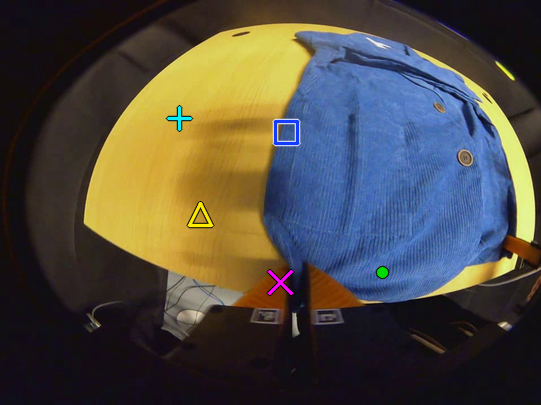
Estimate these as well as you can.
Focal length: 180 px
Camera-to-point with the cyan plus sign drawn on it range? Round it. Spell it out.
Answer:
twenty-one centimetres
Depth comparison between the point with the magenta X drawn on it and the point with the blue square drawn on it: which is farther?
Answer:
the point with the blue square drawn on it
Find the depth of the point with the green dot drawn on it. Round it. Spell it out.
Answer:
twelve centimetres
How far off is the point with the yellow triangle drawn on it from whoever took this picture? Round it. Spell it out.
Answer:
seventeen centimetres
